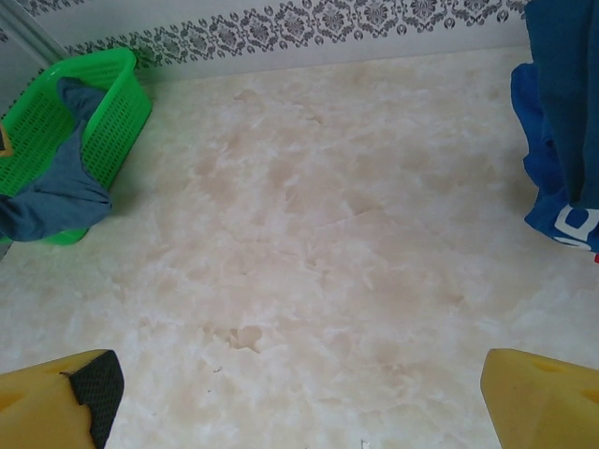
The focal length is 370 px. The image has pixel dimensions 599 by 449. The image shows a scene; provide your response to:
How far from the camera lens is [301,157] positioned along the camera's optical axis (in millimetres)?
496

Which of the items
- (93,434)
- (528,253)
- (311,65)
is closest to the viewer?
(93,434)

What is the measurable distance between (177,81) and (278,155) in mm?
332

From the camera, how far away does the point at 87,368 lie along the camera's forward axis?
3.17 inches

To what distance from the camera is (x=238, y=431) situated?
0.354 m

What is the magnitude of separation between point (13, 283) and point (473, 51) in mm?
768

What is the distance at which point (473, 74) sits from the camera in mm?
462

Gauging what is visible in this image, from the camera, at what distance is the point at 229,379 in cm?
38.2

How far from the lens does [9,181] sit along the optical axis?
2.130ft

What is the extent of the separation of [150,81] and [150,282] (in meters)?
0.449

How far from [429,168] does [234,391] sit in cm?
32.1

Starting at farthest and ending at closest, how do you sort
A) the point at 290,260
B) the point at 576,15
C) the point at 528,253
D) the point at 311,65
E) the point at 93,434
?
the point at 311,65, the point at 290,260, the point at 528,253, the point at 576,15, the point at 93,434

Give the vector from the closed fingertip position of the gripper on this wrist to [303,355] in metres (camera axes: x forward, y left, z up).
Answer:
(0.274, -0.003, -0.092)

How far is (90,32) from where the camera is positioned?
0.655 metres

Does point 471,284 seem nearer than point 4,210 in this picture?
Yes

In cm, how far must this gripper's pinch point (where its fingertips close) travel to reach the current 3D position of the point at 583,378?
6.0

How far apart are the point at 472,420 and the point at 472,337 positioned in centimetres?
6.7

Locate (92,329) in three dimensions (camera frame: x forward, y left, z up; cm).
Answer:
(48.1, 27.3, -13.3)

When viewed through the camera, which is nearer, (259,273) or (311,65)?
(259,273)

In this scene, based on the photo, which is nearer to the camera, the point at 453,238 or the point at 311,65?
the point at 453,238

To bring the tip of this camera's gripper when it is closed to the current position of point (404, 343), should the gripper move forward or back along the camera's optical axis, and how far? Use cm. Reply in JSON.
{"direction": "forward", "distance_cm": 24.6}

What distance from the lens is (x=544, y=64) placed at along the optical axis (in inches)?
11.24

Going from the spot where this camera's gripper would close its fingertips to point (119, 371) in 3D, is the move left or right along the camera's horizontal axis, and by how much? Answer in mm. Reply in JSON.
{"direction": "left", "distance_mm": 47}

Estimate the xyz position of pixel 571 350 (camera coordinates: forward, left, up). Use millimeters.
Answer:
(293, -219, -98)

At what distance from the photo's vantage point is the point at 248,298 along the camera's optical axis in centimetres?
42.0

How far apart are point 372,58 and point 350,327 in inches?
15.42

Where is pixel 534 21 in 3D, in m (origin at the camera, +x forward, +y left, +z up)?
(0.289, -0.187, 0.164)
